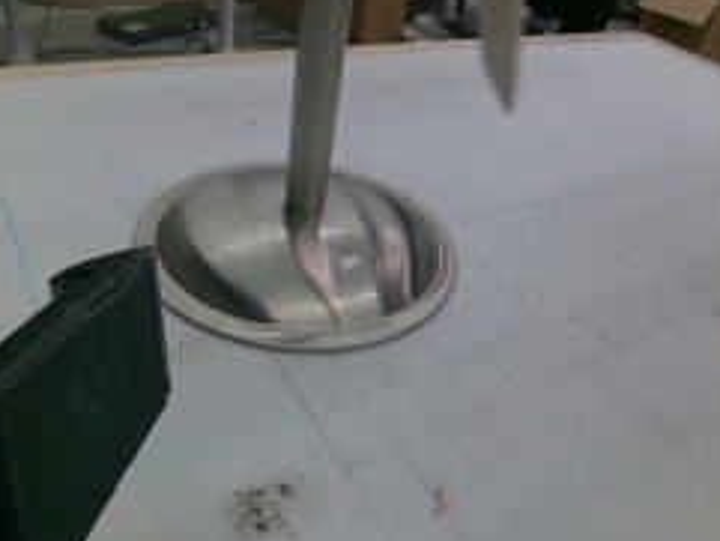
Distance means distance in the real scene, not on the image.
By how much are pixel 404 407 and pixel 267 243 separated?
0.104 meters

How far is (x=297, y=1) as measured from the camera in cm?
227.0

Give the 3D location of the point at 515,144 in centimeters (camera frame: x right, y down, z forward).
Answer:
(10.6, -8.5, 43.3)

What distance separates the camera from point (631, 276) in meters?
0.328

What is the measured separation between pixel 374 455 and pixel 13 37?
1.886m

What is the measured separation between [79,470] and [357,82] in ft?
1.460

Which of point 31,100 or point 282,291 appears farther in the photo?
point 31,100

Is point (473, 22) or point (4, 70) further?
point (473, 22)

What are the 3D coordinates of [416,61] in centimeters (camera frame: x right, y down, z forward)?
(4.8, -17.6, 53.9)

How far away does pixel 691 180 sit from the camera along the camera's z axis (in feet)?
1.412

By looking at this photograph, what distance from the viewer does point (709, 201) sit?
0.409m

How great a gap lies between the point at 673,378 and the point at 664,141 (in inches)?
10.64

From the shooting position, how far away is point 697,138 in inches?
19.37

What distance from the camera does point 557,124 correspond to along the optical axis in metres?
0.476

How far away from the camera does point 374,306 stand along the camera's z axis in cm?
27.8

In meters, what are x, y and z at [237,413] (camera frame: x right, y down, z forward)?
(-0.042, 0.049, 0.228)

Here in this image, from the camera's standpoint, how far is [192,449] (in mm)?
215

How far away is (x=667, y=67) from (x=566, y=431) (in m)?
0.536

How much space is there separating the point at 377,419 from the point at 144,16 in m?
2.214

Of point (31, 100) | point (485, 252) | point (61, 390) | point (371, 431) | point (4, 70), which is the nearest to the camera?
point (61, 390)

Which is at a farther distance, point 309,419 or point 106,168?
point 106,168

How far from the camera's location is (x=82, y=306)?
72mm

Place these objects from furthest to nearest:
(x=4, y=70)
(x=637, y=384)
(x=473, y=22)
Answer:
1. (x=473, y=22)
2. (x=4, y=70)
3. (x=637, y=384)
